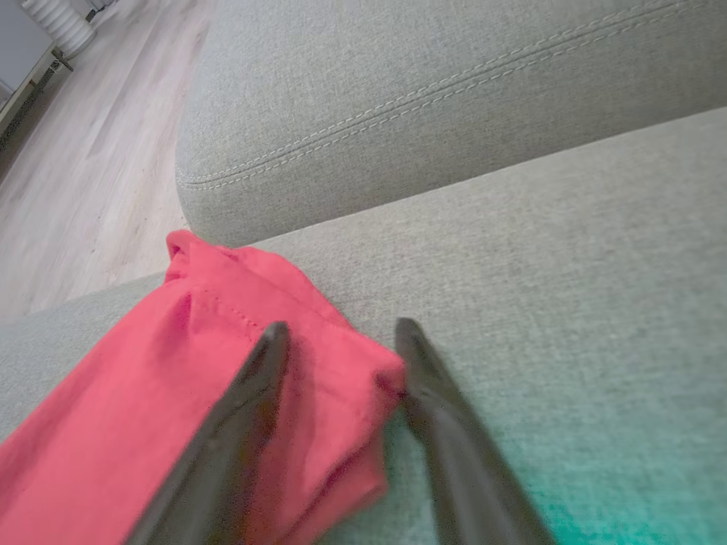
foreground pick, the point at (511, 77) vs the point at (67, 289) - The point at (511, 77).
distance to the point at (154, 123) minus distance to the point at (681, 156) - 114.4 cm.
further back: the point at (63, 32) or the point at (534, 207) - The point at (63, 32).
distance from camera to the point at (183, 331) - 11.7 cm.
